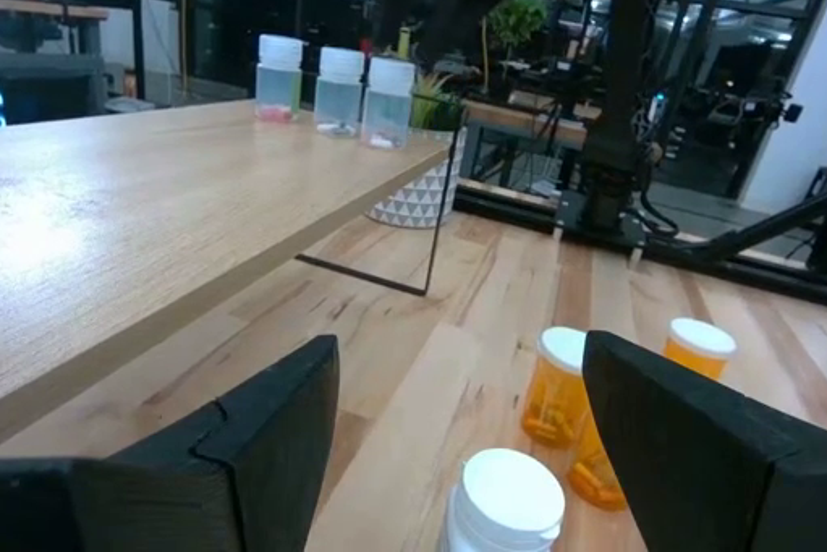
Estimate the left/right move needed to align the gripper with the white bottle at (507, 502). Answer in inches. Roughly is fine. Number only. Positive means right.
1
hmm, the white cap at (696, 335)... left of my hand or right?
right
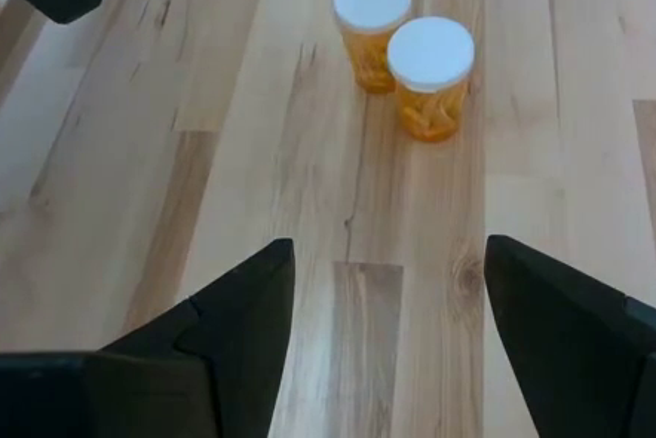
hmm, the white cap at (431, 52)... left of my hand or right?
right
